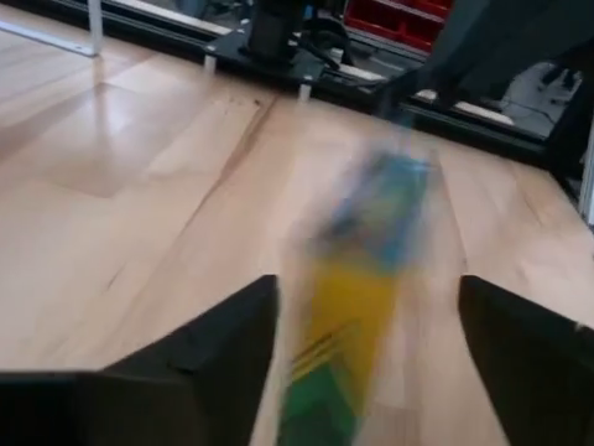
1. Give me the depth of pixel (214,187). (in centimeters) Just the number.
27.9
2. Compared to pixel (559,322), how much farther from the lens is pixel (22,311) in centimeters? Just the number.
10.7
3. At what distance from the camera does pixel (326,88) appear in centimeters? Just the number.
45.3
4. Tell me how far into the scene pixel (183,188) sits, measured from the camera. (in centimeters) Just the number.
27.0
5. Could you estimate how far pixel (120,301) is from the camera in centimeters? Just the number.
19.1
